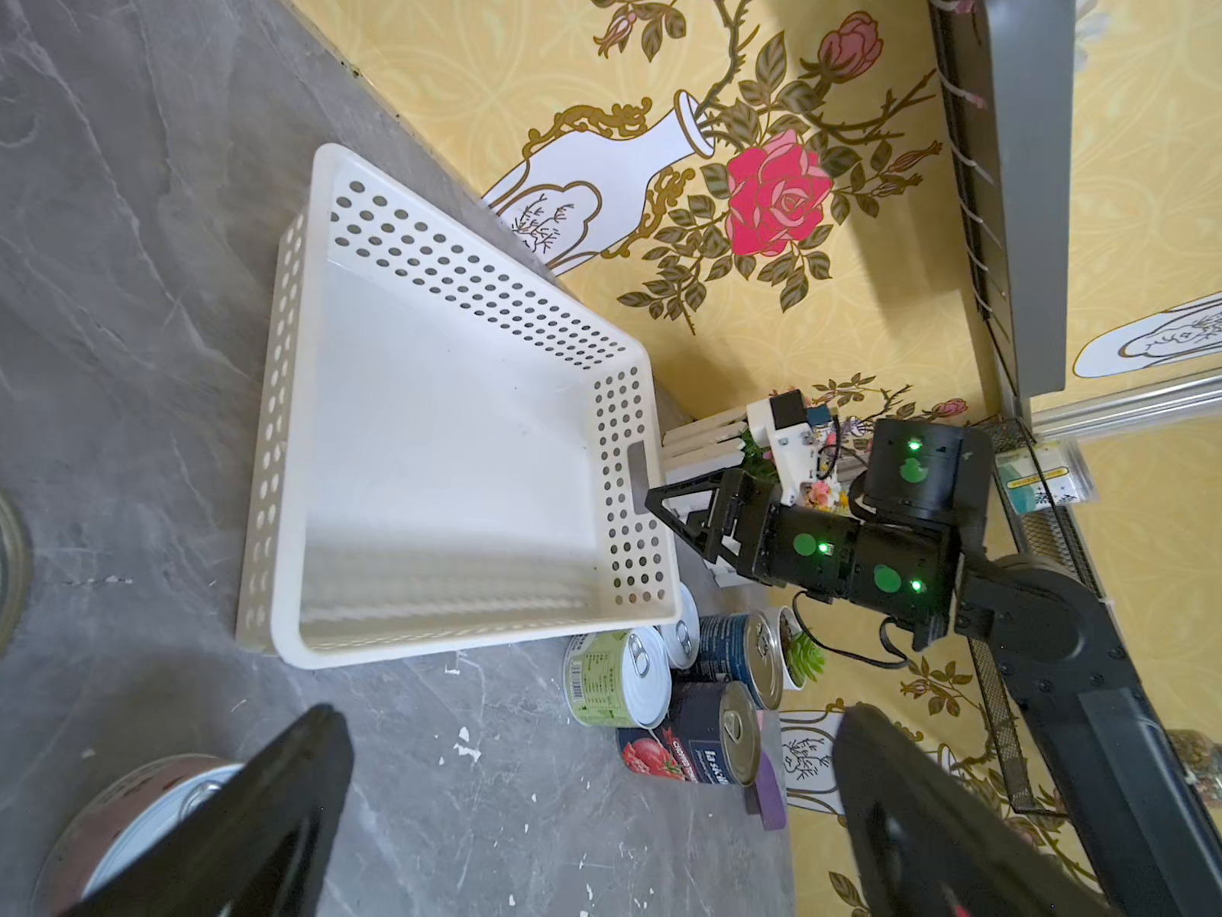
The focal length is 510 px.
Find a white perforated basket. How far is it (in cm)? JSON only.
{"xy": [460, 447], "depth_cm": 40.7}
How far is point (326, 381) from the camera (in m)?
0.330
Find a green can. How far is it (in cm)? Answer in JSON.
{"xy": [617, 673], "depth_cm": 41.4}
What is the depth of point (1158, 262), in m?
0.546
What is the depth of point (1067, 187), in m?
0.321
